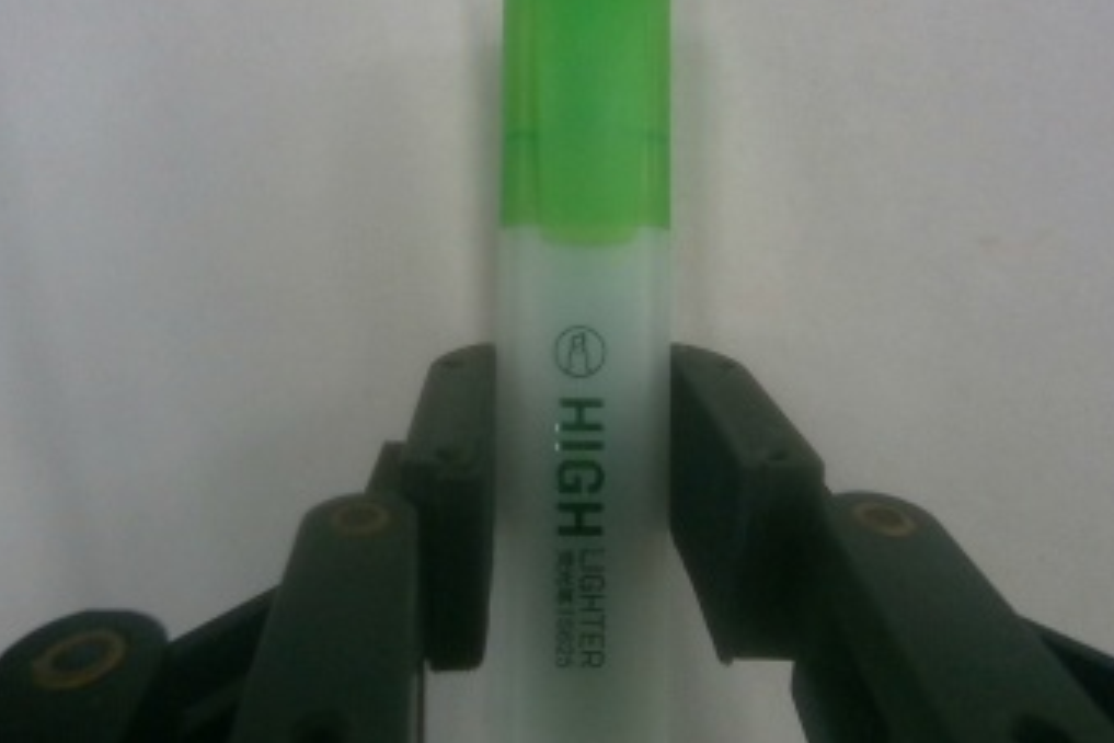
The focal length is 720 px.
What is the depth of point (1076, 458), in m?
0.120
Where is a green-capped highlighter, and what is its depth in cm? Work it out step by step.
Pixel: (580, 646)
Opposite edges: (501, 355), (665, 355)
Size in the image = 665 - 501 = 164 px
Physical size ~ 2.0 cm
Distance from the camera = focal length * physical size / size in the image = 720 * 2.0 / 164 = 8.8 cm
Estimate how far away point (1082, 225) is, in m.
0.121
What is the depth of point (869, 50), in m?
0.123
